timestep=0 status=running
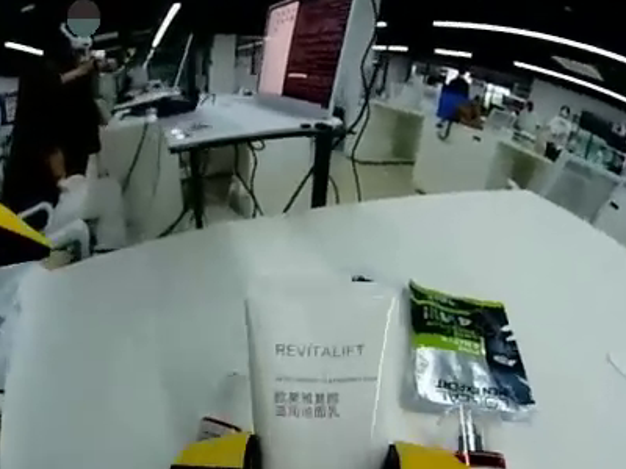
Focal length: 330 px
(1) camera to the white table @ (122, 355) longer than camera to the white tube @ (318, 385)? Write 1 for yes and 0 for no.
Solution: 1
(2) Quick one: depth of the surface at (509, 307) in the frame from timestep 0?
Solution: The camera is 32.9 centimetres from the surface at (509, 307) in the frame from timestep 0.
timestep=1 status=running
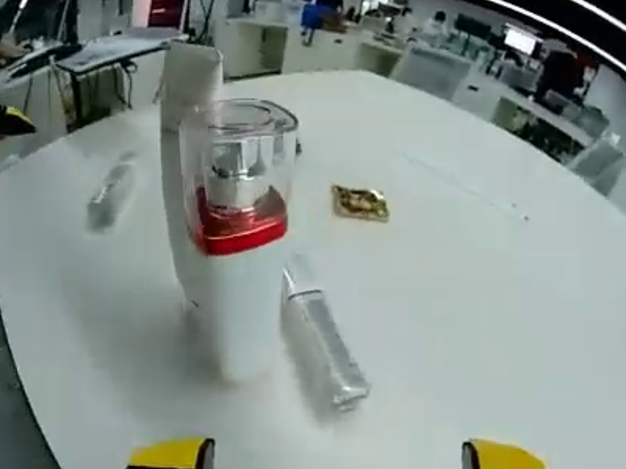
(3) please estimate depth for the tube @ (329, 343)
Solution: 20.1 centimetres from the camera.
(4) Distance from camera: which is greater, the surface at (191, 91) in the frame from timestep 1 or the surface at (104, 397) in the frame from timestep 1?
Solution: The surface at (104, 397) in the frame from timestep 1, by depth.
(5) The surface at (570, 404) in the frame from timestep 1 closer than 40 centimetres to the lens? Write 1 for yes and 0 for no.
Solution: 1
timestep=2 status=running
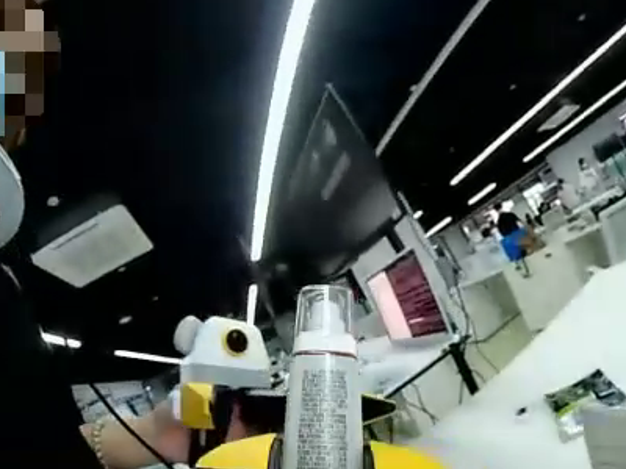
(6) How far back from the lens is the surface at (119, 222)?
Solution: Roughly 232.1 centimetres.
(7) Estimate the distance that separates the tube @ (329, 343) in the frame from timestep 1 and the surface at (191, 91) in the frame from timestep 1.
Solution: My estimate is 16.3 centimetres.
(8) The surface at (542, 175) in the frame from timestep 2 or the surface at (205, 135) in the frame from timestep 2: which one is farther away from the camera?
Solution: I'd go with the surface at (542, 175) in the frame from timestep 2.
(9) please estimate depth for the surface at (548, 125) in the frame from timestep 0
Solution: It's 435.1 centimetres away.
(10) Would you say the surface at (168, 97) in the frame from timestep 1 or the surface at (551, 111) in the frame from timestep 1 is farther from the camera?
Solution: That would be the surface at (551, 111) in the frame from timestep 1.
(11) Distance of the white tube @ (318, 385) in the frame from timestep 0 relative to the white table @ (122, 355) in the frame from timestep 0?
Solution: Approximately 22.1 centimetres.
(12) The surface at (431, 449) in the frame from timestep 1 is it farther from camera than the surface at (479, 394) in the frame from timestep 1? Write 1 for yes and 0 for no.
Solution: 0
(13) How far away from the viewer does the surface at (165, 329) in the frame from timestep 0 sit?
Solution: I'd estimate 26.9 centimetres.
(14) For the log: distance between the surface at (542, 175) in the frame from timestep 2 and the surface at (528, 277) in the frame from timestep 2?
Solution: They're about 351.3 centimetres apart.
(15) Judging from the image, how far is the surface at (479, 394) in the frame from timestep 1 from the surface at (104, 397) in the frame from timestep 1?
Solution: I get 28.0 centimetres.
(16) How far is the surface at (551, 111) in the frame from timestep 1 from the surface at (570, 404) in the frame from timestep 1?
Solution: Around 318.5 centimetres, point to point.
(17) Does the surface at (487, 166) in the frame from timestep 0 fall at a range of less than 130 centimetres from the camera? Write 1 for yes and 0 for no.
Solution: 0
